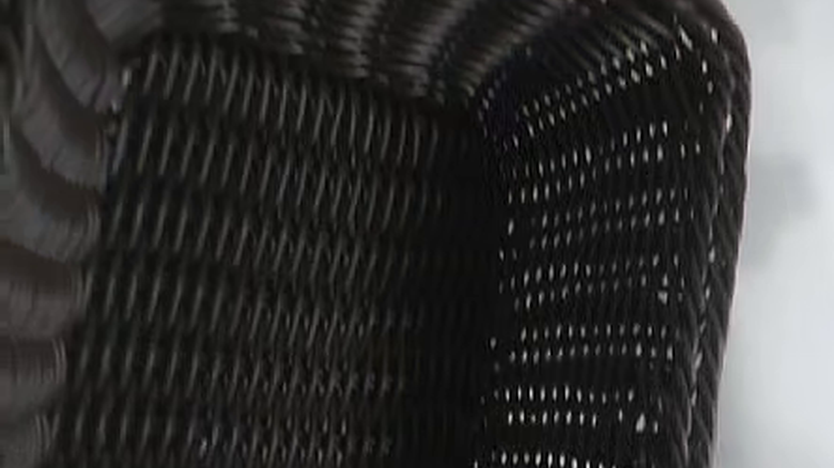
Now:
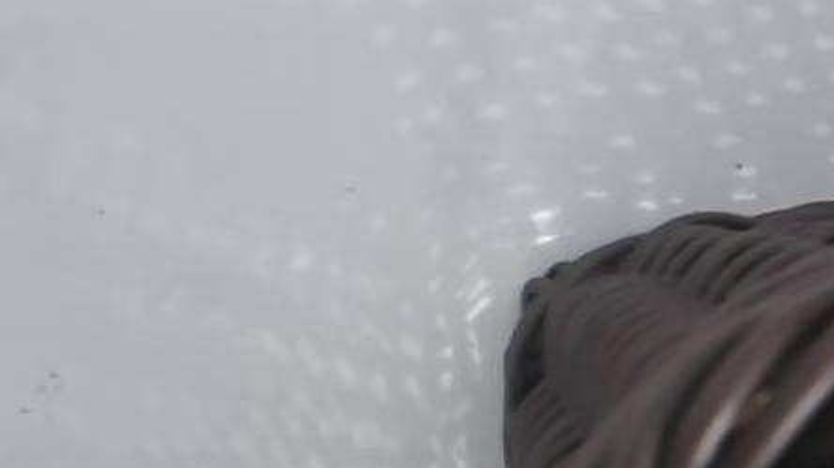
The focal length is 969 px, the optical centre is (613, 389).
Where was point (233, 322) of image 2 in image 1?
out of view
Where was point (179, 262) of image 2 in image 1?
out of view
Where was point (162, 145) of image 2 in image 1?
out of view
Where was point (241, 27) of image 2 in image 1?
out of view
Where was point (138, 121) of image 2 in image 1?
out of view
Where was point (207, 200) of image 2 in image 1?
out of view
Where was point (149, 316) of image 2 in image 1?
out of view
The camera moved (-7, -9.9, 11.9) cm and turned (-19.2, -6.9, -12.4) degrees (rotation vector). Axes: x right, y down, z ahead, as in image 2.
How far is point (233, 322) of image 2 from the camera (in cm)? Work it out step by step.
Match in image 1: out of view, so can't triangulate
Depth ≈ 15.1 cm
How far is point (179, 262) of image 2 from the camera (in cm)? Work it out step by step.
Match in image 1: out of view, so can't triangulate
Depth ≈ 14.5 cm
